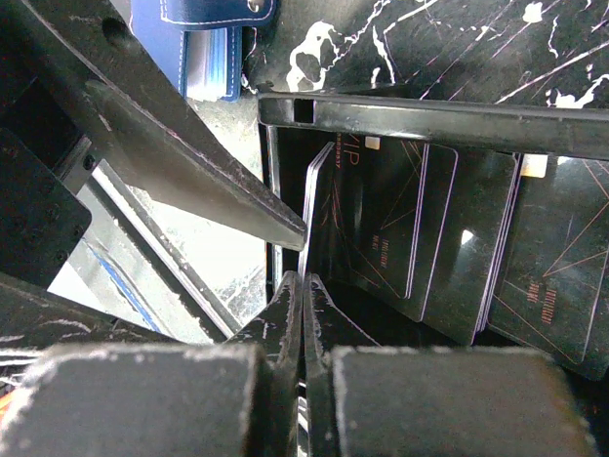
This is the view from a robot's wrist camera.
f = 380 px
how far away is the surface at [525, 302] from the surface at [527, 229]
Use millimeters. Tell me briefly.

distance from the surface at [527, 229] to the surface at [525, 302] is roughly 30 millimeters

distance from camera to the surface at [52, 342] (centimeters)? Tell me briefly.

The depth of the surface at [52, 342] is 8 centimeters.

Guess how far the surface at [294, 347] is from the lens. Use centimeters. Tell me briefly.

The surface at [294, 347] lies at roughly 8 centimeters from the camera.

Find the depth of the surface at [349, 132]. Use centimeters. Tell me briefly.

The z-distance from the camera to the surface at [349, 132] is 11 centimeters.

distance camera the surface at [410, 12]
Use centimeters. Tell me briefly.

The surface at [410, 12] is at a depth of 16 centimeters.

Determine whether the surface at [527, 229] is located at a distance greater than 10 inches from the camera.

no

